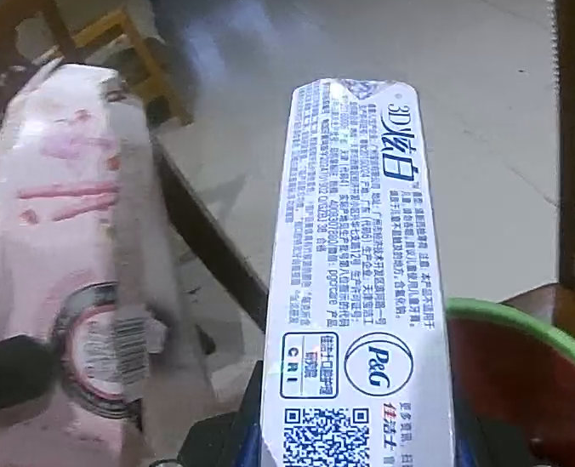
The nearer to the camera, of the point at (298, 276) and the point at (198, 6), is the point at (298, 276).
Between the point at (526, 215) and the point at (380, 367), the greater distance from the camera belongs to the point at (526, 215).
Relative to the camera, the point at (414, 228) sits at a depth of 113 mm.
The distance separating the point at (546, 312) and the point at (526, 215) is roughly 666 mm.
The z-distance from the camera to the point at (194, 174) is 1890 mm.
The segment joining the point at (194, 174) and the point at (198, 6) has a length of 2070 mm.
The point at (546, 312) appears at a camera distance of 566 mm.
